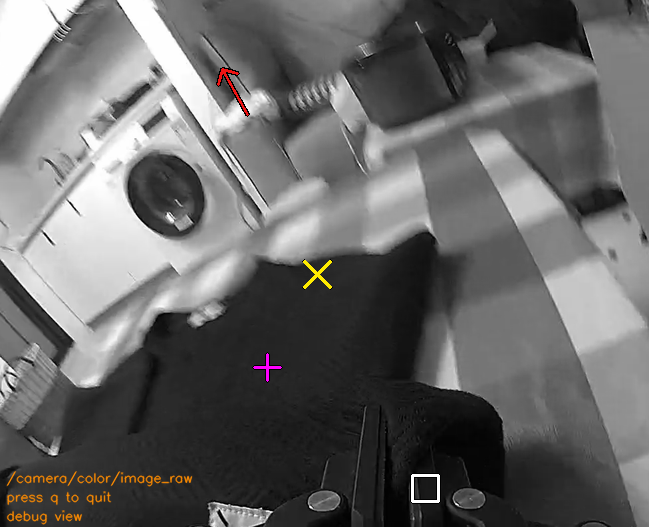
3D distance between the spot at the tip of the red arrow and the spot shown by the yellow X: 68.6 inches
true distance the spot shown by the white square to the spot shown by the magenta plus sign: 8.6 inches
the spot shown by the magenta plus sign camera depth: 11.2 inches
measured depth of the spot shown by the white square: 3.0 inches
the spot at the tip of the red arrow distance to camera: 68.5 inches
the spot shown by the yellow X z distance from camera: 13.9 inches
